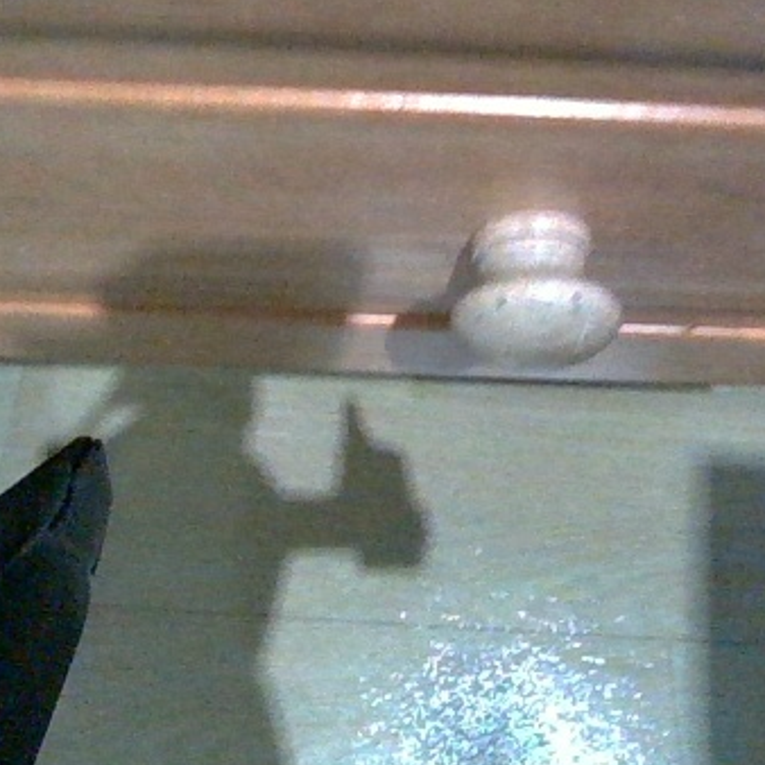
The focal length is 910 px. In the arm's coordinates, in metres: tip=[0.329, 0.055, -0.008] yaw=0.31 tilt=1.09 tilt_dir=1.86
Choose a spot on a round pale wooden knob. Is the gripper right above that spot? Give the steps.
Round pale wooden knob: at (537, 293)
Spot straight below the gripper: (363, 755)
Gap right in the picture ≈ 0.010 m
Gap up in the picture ≈ 0.026 m
Picture right, in the arm's axes = (cos(yaw), sin(yaw)) = (cos(0.31), sin(0.31)) = (0.952, 0.305)
Picture up, in the arm's axes = (-sin(yaw), cos(yaw)) = (-0.305, 0.952)
Move = gap right × picture right + gap up × picture up = 0.010 × (0.952, 0.305) + 0.026 × (-0.305, 0.952) = (0.002, 0.028) m
Goal = tip + move = (0.329, 0.055) + (0.002, 0.028) = (0.331, 0.083) m
Distance to move = √(0.002² + 0.028²) = 0.028 m
Lined up (within 0.02 m)? 0.028 ≥ 0.02, so no
